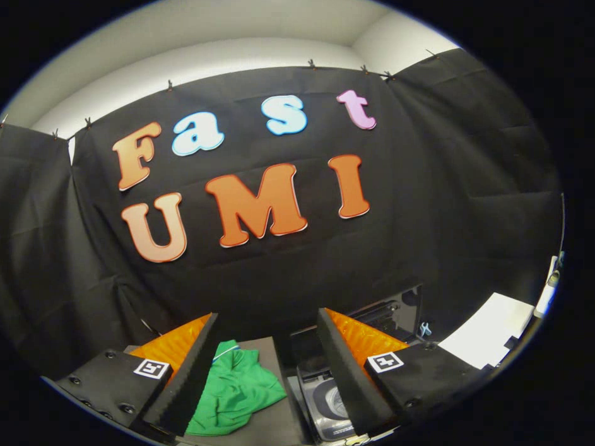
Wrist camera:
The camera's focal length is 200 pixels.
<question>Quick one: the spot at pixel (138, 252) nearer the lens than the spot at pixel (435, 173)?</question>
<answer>yes</answer>
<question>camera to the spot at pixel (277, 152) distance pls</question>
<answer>0.809 meters</answer>
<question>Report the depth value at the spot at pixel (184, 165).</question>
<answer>0.708 meters</answer>
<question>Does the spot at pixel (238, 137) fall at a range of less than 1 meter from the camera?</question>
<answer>yes</answer>
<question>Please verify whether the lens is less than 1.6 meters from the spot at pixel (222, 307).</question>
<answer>yes</answer>
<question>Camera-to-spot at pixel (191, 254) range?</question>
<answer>0.748 meters</answer>
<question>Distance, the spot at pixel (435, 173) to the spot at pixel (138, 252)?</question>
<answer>1.628 meters</answer>
